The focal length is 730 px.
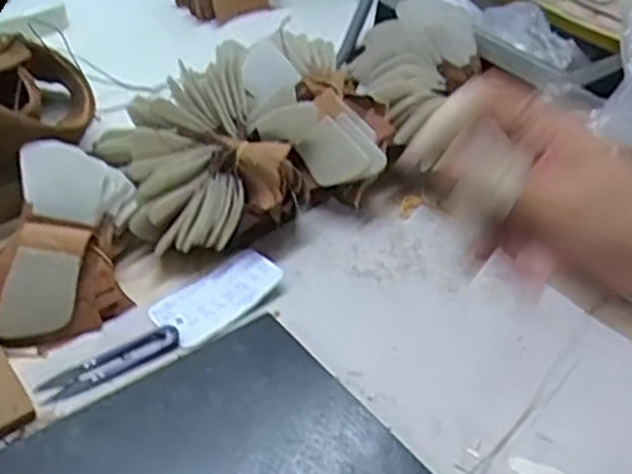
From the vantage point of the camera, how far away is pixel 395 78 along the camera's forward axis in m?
0.657

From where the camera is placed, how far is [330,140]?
636 millimetres

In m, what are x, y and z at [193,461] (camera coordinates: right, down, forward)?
(-0.075, 0.138, 0.453)

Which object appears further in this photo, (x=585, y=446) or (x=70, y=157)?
(x=70, y=157)

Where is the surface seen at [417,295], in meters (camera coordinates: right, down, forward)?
(0.084, 0.048, 0.599)

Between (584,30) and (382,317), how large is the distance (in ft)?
1.352

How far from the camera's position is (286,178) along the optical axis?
59.2 centimetres

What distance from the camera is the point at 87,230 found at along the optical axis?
545 mm

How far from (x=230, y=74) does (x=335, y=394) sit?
286 millimetres

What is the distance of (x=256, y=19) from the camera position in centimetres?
80.1

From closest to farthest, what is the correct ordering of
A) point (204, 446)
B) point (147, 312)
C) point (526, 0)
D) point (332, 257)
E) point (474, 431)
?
point (204, 446), point (474, 431), point (147, 312), point (332, 257), point (526, 0)

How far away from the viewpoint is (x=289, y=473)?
1.478 feet

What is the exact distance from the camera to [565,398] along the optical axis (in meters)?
0.524

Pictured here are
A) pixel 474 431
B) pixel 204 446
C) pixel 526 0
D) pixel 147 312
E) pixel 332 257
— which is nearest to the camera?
pixel 204 446

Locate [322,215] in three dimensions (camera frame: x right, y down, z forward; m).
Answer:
(0.006, -0.020, 0.669)

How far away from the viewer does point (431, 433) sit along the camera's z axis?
505 millimetres

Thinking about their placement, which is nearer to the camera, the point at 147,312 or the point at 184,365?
the point at 184,365

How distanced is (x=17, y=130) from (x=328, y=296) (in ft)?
0.889

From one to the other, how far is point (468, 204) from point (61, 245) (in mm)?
328

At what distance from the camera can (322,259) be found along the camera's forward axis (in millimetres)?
622

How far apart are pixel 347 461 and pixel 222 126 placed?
0.304 metres

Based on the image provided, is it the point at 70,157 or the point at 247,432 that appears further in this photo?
the point at 70,157

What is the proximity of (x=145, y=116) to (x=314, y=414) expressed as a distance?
11.86 inches
